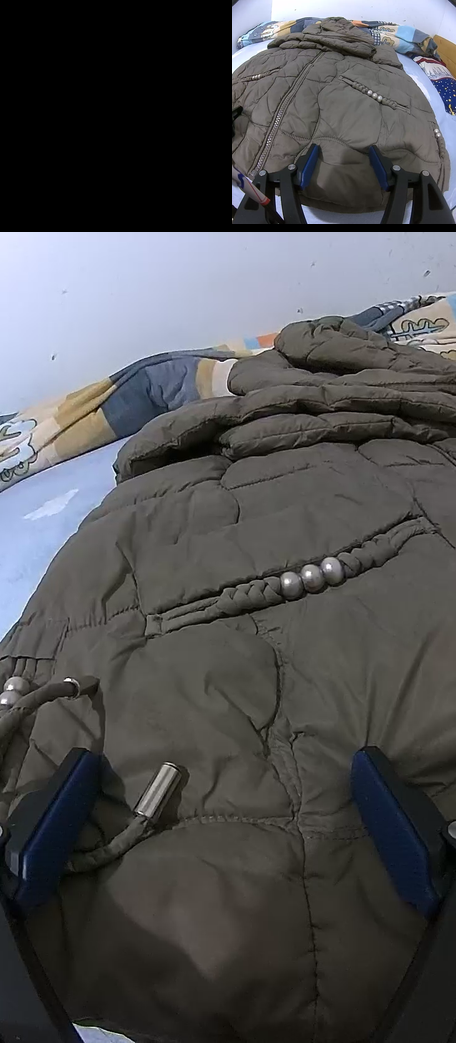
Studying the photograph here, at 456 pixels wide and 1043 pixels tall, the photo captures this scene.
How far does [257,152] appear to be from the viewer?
0.273 feet

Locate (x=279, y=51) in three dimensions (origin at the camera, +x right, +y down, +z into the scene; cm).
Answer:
(-19.0, -18.6, 23.5)

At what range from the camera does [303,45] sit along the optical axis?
0.244m

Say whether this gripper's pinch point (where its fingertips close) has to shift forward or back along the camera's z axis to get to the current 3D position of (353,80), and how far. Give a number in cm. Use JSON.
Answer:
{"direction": "forward", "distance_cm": 5.1}

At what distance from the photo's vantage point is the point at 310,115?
123 millimetres

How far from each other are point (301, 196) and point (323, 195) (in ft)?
0.077

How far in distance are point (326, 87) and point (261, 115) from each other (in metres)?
0.105

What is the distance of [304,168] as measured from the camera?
67 millimetres

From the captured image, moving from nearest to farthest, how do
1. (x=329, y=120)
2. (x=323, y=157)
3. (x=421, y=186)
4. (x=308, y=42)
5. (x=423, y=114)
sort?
(x=421, y=186)
(x=323, y=157)
(x=329, y=120)
(x=423, y=114)
(x=308, y=42)

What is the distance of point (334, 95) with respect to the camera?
14.9cm

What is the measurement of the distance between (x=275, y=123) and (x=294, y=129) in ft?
0.095

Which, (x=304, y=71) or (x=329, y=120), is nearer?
(x=329, y=120)

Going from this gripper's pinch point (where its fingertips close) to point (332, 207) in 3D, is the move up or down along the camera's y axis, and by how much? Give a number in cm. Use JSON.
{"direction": "down", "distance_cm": 4.9}

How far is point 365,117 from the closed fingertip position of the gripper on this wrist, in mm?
46

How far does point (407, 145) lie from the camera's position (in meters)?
0.113

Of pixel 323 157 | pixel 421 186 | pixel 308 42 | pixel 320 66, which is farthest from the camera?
pixel 308 42

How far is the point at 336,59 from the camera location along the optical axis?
0.229 m

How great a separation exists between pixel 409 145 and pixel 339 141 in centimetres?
9.0

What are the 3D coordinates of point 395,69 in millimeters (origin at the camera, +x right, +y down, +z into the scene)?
(141, -119, 255)

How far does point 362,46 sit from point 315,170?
0.287m

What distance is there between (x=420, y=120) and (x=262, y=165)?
0.225 metres

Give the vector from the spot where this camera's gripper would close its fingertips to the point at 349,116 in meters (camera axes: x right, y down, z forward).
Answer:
(0.006, -0.039, 0.004)

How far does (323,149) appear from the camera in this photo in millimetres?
101

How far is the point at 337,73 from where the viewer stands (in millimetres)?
188

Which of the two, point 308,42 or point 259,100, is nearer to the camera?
point 259,100

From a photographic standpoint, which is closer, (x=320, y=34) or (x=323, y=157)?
(x=323, y=157)

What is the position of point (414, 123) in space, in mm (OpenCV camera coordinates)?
(107, 16, 133)
